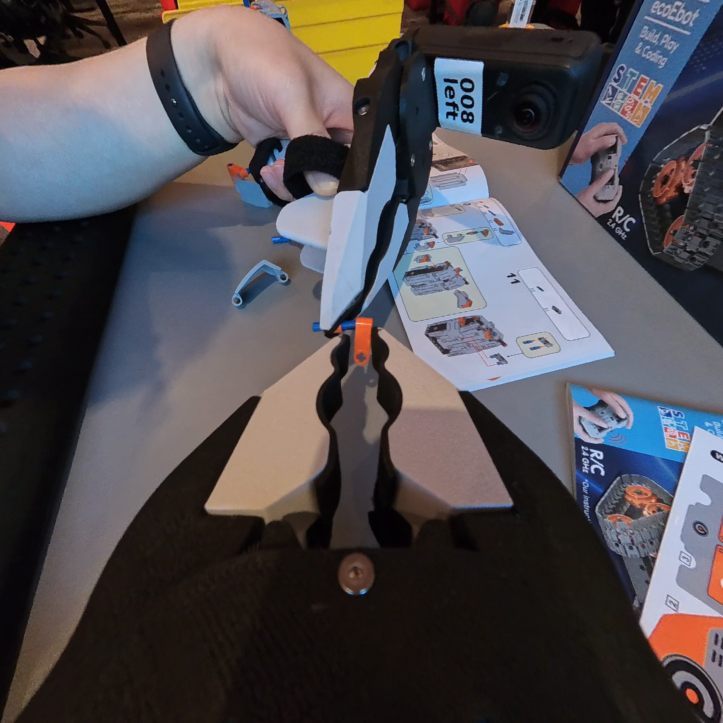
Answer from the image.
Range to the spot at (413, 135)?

0.169 m

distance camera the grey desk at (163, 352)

0.219 m

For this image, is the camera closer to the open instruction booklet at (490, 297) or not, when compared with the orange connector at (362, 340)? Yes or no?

No

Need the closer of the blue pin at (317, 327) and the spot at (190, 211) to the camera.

The blue pin at (317, 327)

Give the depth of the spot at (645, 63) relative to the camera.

0.208 m

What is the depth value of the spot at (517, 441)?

0.079 m

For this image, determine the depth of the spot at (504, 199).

0.295 m

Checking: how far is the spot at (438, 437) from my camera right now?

0.080 m

